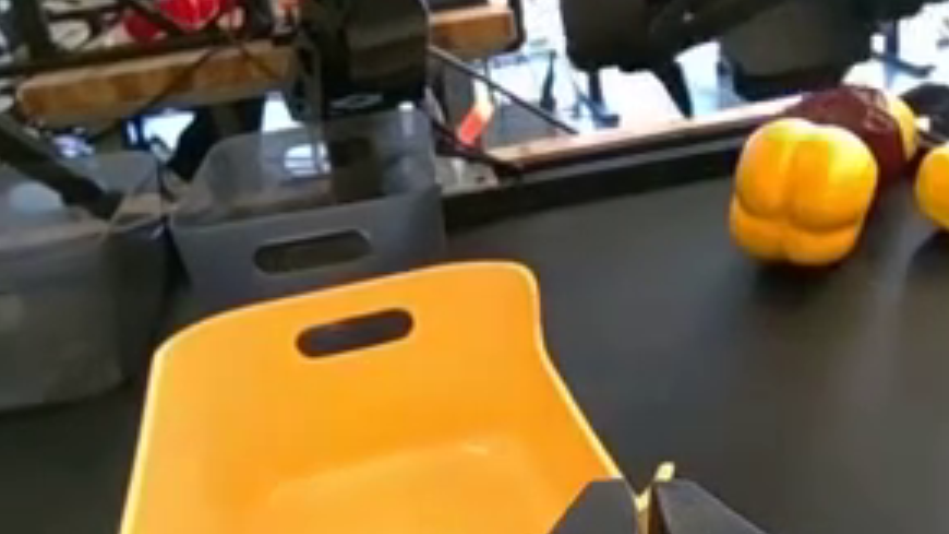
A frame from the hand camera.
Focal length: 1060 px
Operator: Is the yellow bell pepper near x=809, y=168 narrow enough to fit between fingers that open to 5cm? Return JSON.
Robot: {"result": false}
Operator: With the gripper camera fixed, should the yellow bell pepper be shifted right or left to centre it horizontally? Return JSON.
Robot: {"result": "left"}
